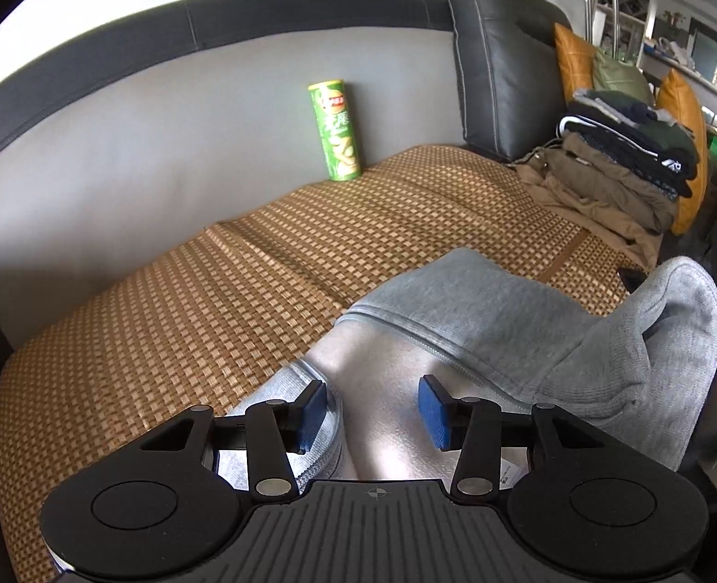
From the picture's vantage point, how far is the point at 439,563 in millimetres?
40

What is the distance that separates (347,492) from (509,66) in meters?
0.949

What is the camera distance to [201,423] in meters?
0.083

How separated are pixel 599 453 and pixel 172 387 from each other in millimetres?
351

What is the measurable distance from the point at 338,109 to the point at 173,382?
562 millimetres

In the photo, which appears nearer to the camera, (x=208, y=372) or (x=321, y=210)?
(x=208, y=372)

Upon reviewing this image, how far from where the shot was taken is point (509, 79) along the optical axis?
68.6 cm

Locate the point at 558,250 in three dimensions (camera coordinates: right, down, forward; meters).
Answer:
(0.286, -0.063, 0.433)

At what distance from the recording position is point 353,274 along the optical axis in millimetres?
405

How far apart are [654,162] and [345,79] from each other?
2.072 ft

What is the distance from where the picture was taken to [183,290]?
414 mm

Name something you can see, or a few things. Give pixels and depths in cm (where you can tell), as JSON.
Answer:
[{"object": "grey garment", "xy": [498, 325]}, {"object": "woven mat", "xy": [223, 292], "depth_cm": 40.4}, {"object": "can", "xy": [335, 132], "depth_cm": 62.8}]

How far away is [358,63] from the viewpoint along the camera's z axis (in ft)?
2.088

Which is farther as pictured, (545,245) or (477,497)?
(545,245)

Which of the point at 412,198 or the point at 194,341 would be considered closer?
the point at 194,341

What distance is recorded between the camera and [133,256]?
53.0cm

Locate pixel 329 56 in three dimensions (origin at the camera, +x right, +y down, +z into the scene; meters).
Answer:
(-0.068, -0.493, 0.594)

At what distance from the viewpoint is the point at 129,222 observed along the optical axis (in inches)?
19.83
